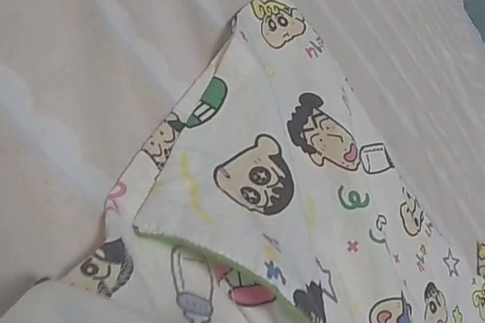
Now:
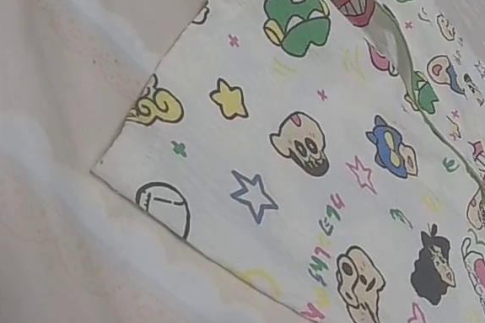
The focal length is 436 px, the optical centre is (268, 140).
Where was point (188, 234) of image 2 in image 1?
out of view
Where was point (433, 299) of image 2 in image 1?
out of view
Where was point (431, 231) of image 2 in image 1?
out of view
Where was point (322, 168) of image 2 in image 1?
out of view
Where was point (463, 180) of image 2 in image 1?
out of view
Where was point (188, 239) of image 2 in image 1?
out of view
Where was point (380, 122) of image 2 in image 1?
out of view
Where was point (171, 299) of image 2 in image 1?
out of view
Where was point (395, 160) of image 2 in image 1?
out of view
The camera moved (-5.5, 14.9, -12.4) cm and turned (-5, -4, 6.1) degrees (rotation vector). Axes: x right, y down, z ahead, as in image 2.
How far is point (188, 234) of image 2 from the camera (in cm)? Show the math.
Same point in image 1: out of view, so can't triangulate
Depth ≈ 17.2 cm
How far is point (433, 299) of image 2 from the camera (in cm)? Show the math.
Same point in image 1: out of view, so can't triangulate
Depth ≈ 26.1 cm
